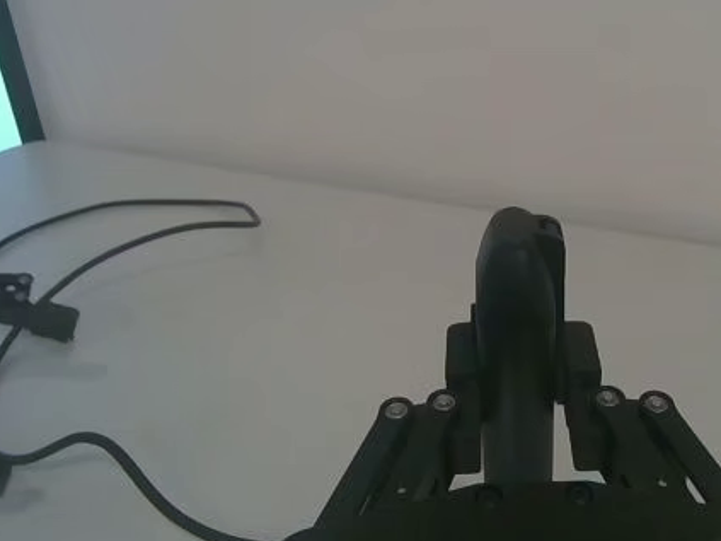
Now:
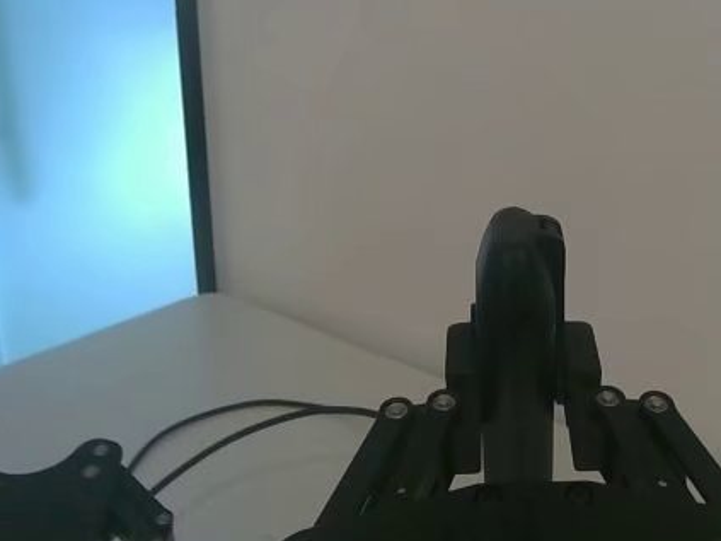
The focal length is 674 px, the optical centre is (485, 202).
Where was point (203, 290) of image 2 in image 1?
[28, 140]
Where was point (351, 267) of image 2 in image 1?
[190, 84]
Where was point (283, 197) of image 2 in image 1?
[101, 19]
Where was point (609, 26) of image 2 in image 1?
out of view
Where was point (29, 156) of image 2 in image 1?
out of view
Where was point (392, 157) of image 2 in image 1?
out of view
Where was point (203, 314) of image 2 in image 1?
[30, 156]
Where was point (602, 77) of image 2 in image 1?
out of view
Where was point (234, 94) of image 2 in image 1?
out of view
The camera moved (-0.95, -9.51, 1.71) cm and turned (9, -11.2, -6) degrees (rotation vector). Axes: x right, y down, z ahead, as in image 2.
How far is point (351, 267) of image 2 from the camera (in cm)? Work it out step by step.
In image 1: (190, 84)
Lens distortion: small
With the camera's turn undone = (190, 84) rotated by (-9, 11.2, 6) degrees = (347, 174)
Shift in y = 174 - 267 = -93 px
Pixels from centre = 174 - 202 = -28 px
Depth = (focal length · move down - pixels from centre · move ahead) / shift = (674 · (-9.51) - (-28) · 1.71) / (-93) = (-6409.74 - (-47.88)) / (-93) = -6361.86 / (-93) = 68.4 cm
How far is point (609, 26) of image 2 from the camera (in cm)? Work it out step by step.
In image 1: out of view, so can't triangulate
Depth ≈ 47.8 cm
